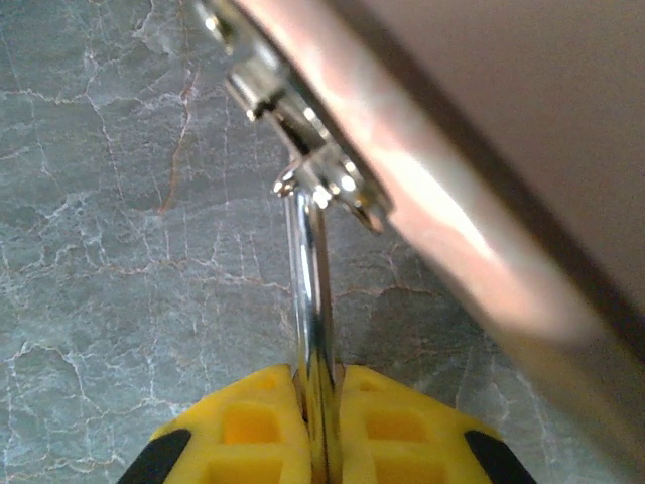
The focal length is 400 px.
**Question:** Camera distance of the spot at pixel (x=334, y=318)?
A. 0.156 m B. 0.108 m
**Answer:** B.

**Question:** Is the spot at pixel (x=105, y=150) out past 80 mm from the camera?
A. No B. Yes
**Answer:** B.

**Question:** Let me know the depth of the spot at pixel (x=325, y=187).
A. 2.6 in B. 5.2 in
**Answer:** A.

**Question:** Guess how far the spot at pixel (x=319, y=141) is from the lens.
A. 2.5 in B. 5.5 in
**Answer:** A.

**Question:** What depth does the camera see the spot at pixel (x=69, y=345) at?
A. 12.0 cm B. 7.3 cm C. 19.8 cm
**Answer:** A.

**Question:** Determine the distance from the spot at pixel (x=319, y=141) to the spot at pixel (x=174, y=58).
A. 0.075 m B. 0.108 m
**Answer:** A.

